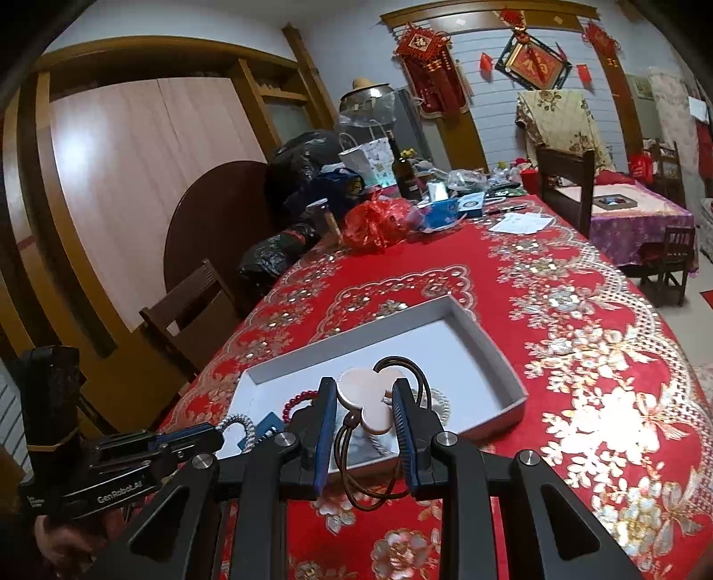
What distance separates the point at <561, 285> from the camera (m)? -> 0.342 metres.
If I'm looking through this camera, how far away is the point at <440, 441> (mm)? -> 77 millimetres.
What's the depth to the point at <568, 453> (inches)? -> 6.5 inches.
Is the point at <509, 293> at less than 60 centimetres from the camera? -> Yep.
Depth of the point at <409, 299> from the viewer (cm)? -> 47.9 centimetres.
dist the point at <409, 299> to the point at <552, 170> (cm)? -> 73.4 centimetres.
